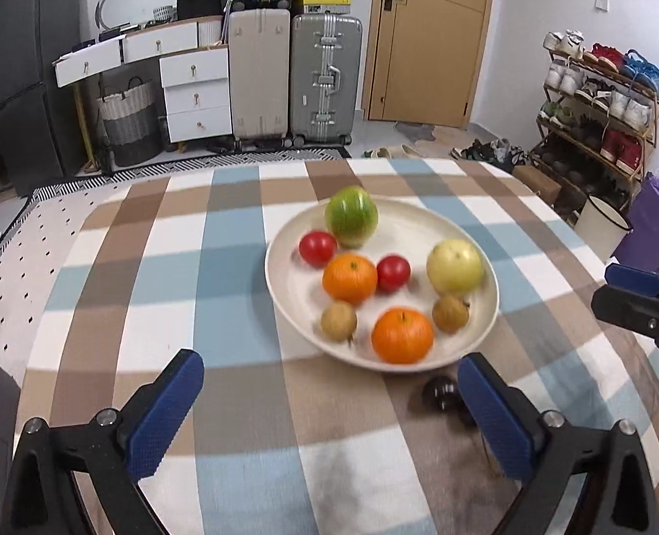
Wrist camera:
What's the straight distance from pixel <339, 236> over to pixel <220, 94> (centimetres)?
145.5
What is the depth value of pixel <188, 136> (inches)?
56.0
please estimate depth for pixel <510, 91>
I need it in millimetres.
1731
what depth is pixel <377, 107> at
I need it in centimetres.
205.9
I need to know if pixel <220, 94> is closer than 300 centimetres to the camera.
yes
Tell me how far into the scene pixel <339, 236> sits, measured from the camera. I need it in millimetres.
277
